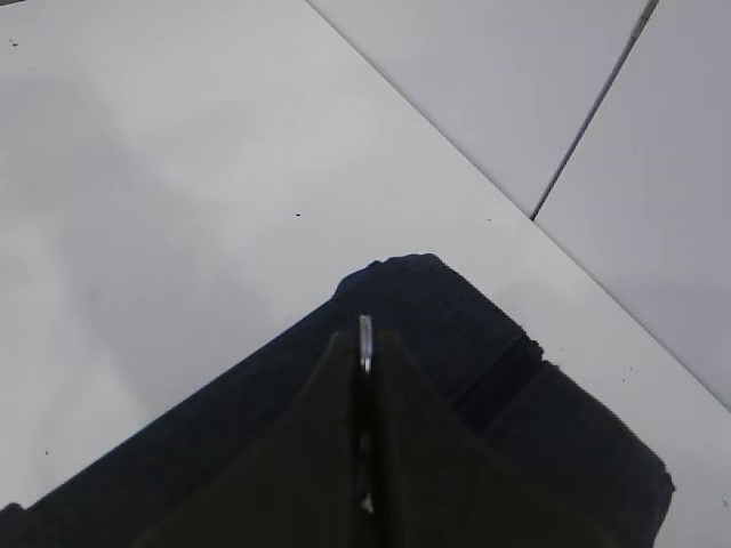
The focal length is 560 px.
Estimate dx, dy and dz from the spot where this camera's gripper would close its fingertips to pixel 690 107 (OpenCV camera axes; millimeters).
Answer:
(179, -106, 192)

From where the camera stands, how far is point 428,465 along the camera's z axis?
73 mm

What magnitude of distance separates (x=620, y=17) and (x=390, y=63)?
0.25 metres

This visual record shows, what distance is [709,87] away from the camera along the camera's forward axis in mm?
299

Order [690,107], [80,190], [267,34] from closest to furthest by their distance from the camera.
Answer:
[690,107], [80,190], [267,34]

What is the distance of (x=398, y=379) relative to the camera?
9.7cm

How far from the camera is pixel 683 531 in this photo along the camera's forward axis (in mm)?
314

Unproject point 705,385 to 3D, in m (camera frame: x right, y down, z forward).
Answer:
(0.222, 0.087, 0.373)

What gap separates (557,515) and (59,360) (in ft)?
1.15

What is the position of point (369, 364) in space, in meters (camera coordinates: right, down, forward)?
(0.000, 0.021, 0.106)

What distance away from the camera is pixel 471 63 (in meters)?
0.44

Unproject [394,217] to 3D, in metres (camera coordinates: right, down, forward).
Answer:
(0.020, -0.028, 0.436)

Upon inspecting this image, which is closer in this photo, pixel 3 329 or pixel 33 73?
pixel 3 329

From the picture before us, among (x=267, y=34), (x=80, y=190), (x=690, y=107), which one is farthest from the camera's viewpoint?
(x=267, y=34)

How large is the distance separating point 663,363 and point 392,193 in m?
0.23

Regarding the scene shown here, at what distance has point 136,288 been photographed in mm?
377

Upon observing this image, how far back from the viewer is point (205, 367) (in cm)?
34.6

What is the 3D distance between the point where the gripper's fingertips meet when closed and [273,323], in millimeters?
256

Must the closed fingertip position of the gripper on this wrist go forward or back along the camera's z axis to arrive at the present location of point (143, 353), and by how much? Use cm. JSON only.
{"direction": "forward", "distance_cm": 22.8}

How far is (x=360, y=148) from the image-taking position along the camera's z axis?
48.0 cm

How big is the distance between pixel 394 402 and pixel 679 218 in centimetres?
32.5

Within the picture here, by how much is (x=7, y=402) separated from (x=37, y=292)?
7.5cm

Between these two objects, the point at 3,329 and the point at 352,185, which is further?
the point at 352,185

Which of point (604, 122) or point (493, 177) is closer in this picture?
point (604, 122)

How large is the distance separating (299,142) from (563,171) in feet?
0.71

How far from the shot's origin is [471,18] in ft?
1.38

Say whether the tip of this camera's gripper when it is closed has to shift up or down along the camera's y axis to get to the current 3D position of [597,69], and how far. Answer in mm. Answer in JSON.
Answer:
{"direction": "up", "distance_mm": 140}
